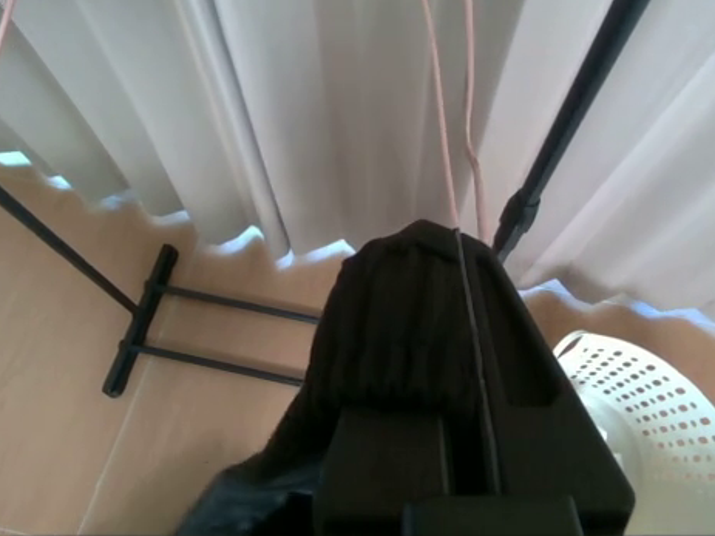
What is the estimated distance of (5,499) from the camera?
120.6 cm

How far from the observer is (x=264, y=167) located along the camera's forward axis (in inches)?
40.86

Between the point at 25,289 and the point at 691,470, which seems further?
the point at 25,289

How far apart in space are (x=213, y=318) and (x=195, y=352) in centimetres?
9.9

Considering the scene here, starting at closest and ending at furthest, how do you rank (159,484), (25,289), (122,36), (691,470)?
(122,36), (691,470), (159,484), (25,289)

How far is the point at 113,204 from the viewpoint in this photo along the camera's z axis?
1.535m

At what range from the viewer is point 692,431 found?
983 millimetres

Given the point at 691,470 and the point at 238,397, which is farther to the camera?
the point at 238,397

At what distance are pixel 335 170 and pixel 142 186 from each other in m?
0.552

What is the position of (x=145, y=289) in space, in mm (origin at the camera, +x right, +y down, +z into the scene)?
(-550, 58, 1382)

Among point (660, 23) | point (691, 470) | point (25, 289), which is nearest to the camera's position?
point (660, 23)

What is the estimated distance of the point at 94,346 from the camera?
1.355m

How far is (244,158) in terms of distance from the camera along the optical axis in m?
1.001

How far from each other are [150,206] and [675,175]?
1261mm

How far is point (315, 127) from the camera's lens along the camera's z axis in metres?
0.961

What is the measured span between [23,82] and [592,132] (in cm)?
111.4

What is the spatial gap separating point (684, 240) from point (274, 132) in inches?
32.34

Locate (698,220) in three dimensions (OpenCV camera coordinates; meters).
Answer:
(0.628, -0.088, 0.867)

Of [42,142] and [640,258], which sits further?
[42,142]

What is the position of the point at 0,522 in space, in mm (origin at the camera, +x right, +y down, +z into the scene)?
(-788, 567, 1186)

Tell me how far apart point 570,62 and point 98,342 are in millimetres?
1269

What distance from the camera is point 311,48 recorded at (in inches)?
31.37

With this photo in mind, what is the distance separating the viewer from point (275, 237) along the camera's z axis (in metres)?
1.311
